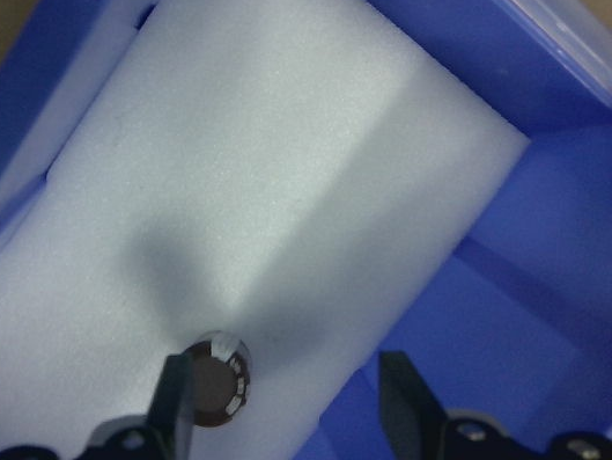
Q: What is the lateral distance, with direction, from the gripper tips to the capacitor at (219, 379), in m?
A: Measured sideways from the fingers, the position of the capacitor at (219, 379) is 0.018 meters left.
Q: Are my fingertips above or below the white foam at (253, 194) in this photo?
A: In the photo, the fingertips are below the white foam at (253, 194).
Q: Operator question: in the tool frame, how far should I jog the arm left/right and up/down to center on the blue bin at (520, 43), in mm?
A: Aligning the claw with the blue bin at (520, 43) in the end effector's frame takes 90 millimeters right and 106 millimeters up.
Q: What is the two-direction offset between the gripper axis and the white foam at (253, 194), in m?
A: To center the white foam at (253, 194) on the tool axis, the gripper moves 0.008 meters left and 0.045 meters up.
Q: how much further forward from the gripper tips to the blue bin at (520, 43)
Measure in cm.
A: Along the gripper's pointing direction, the blue bin at (520, 43) lies ahead of the fingertips by 4.6 centimeters.
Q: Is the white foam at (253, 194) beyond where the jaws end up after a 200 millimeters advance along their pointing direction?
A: No.
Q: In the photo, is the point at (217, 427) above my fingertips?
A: No.
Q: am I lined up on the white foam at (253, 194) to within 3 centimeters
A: No.
